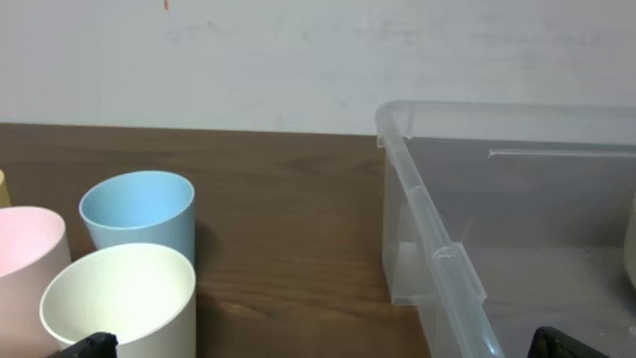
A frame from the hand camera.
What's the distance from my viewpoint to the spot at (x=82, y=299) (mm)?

240 mm

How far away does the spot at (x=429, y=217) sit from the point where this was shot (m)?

0.198 m

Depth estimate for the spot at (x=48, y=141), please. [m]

0.569 m

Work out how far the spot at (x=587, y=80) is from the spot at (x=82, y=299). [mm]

606 mm

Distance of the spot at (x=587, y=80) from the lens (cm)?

55.3 cm

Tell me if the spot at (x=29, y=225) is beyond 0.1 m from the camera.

yes

